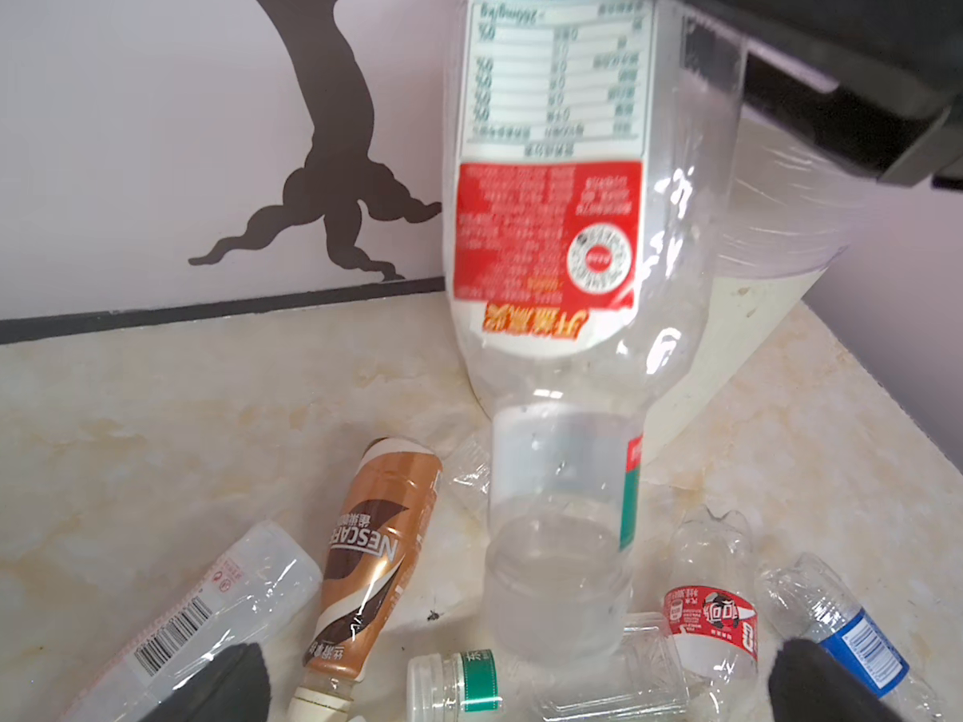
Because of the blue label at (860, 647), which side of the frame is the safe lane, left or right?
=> left
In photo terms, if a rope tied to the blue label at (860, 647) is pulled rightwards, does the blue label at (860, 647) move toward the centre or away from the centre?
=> away from the centre
